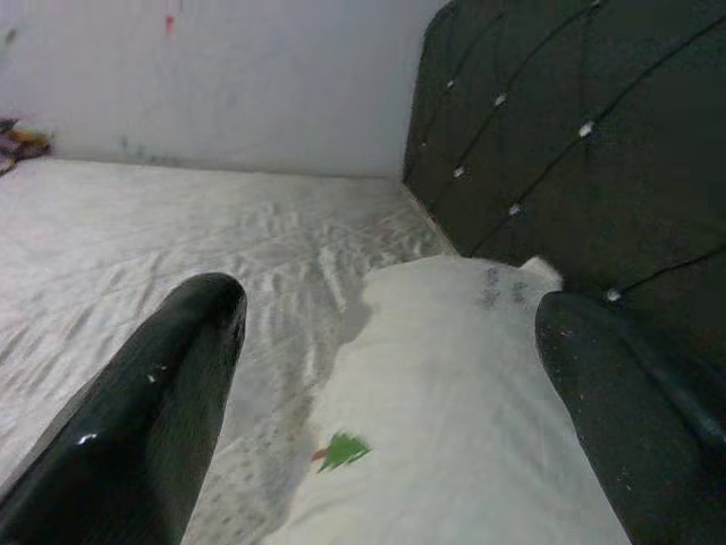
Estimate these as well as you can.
**Which is closer to the camera if you compare the surface at x=143, y=342 and the surface at x=42, y=244? Tell me briefly.**
the surface at x=143, y=342

**Which is closer to the camera if you compare the surface at x=700, y=422 and the surface at x=74, y=282? Tell me briefly.**
the surface at x=700, y=422

**Which is closer to the camera if you compare the surface at x=286, y=244 and the surface at x=705, y=403? Tell me briefly.**
the surface at x=705, y=403

